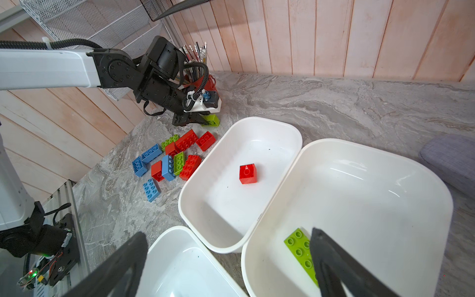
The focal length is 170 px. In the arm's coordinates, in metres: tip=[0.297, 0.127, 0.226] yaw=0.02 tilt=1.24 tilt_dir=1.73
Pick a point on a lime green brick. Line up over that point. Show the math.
Lime green brick: at (178, 159)
Going straight down, the gripper lands at: (279, 281)
Gap right in the image ≈ -0.224 m
Gap up in the image ≈ 0.271 m
Image right, in the arm's axes = (cos(yaw), sin(yaw)) = (cos(0.02), sin(0.02)) = (1.000, 0.020)
Image up, in the arm's axes = (-sin(yaw), cos(yaw)) = (-0.020, 1.000)
Move = gap right × image right + gap up × image up = -0.224 × (1.000, 0.020) + 0.271 × (-0.020, 1.000) = (-0.229, 0.267) m
Target = tip + move = (0.297, 0.127) + (-0.229, 0.267) = (0.068, 0.394) m
Distance to move = √((-0.229)² + 0.267²) = 0.352 m
Lined up before moving (within 0.02 m)? 0.352 ≥ 0.02, so no
